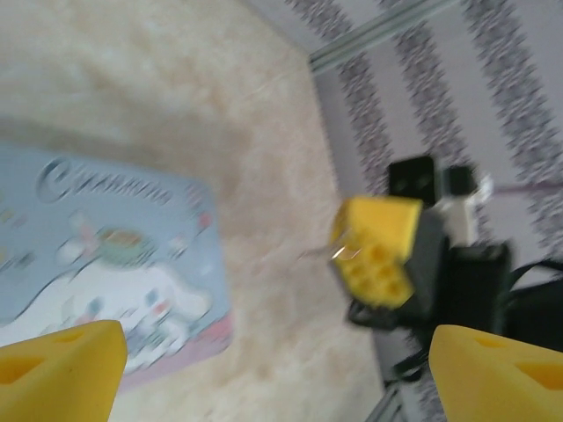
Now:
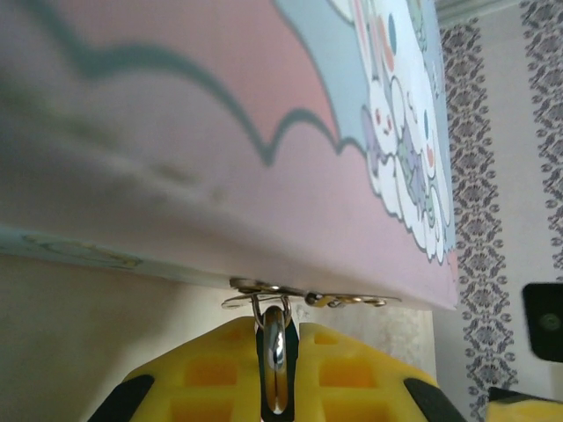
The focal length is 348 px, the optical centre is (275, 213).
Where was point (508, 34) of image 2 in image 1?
[389, 63]
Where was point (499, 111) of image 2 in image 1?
[393, 126]
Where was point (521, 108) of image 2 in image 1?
[408, 122]
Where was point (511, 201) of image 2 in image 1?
hidden
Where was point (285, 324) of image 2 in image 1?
on the gripper
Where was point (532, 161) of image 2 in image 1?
hidden
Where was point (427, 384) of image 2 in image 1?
on the gripper
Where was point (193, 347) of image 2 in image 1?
on the gripper
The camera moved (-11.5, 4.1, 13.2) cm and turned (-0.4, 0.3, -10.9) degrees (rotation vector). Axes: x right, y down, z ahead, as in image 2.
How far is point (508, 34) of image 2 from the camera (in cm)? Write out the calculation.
Same point in image 1: (389, 63)
Lens distortion: small
Without the rotation = (389, 63) rotated by (0.4, -0.3, 10.9) degrees = (414, 85)
Disparity in x = 414 - 508 = -94 px
Pixels from centre = 414 - 275 = 139 px
Depth = (focal length × move right - pixels from centre × move ahead) / disparity = (348 × (-11.5) - 139 × 13.2) / (-94) = (-4002 - 1834.8) / (-94) = -5836.8 / (-94) = 62.1 cm
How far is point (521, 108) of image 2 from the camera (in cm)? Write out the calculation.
Same point in image 1: (408, 122)
Lens distortion: small
Without the rotation = (408, 122) rotated by (0.4, -0.3, 10.9) degrees = (421, 146)
Disparity in x = 421 - 521 = -100 px
Pixels from centre = 421 - 275 = 146 px
Depth = (focal length × move right - pixels from centre × move ahead) / disparity = (348 × (-11.5) - 146 × 13.2) / (-100) = (-4002 - 1927.2) / (-100) = -5929.2 / (-100) = 59.3 cm
